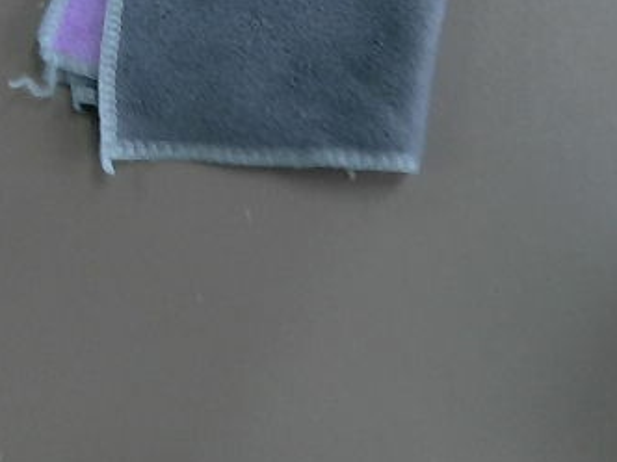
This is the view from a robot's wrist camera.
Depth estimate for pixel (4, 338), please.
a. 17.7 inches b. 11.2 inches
b
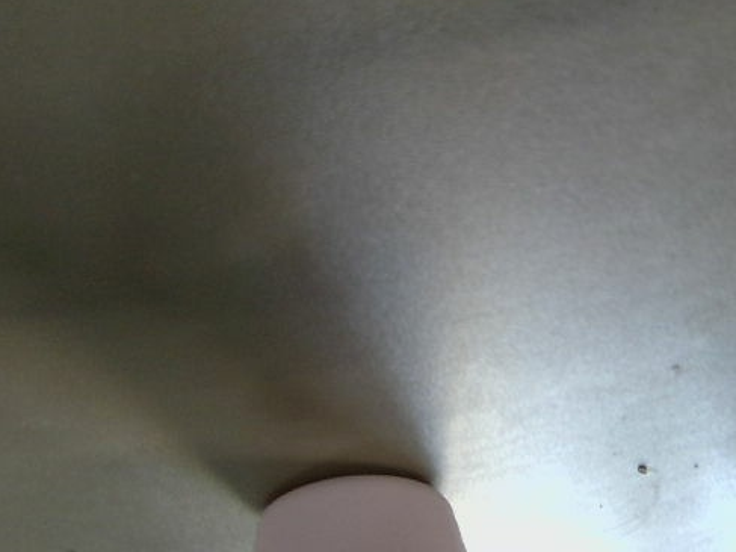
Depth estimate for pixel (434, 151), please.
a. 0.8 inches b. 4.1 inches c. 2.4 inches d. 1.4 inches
b
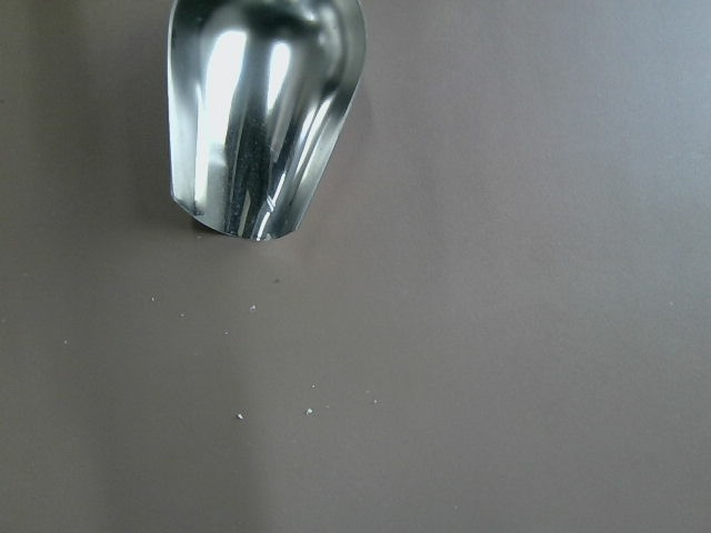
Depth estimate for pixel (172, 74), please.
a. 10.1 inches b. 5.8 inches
a
